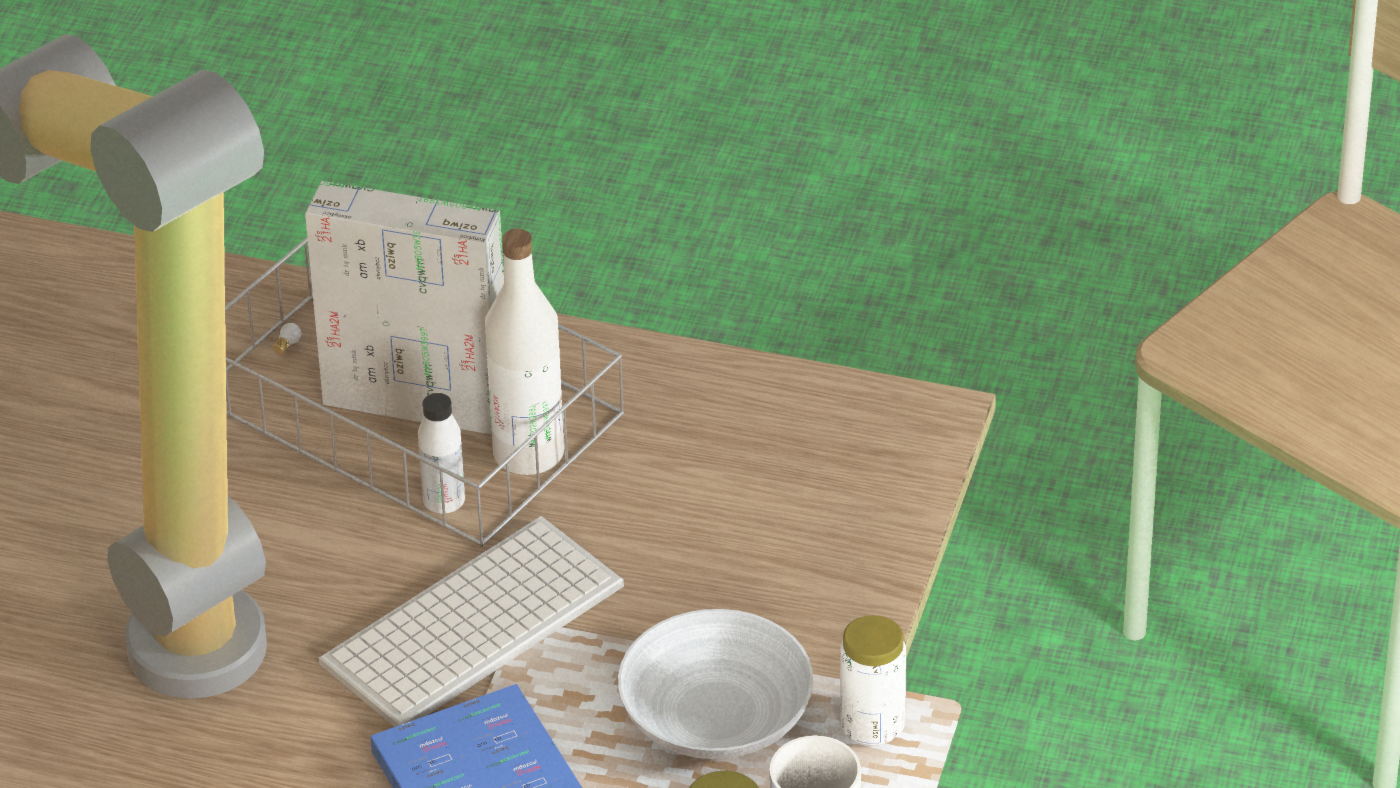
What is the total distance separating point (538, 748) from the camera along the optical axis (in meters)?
4.902

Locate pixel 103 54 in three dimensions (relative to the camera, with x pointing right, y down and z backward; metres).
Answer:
(-0.837, -0.476, -6.899)

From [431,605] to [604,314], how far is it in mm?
1465

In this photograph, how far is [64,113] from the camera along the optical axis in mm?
4688

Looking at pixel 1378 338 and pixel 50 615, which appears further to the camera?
pixel 1378 338

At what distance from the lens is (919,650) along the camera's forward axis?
237.27 inches

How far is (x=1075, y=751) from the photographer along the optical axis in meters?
5.900

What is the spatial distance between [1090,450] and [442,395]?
1.397 m

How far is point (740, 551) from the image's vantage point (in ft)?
16.853

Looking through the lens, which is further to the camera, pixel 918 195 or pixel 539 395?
pixel 918 195

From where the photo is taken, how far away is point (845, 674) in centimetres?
487.5

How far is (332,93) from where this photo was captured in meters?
6.828

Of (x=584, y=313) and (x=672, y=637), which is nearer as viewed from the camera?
(x=672, y=637)

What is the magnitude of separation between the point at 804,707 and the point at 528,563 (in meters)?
0.374

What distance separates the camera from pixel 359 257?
514.6 centimetres

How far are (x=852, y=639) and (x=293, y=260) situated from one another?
189.8 cm

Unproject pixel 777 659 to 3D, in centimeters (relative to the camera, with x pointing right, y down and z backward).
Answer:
(7.9, 26.9, -498.6)
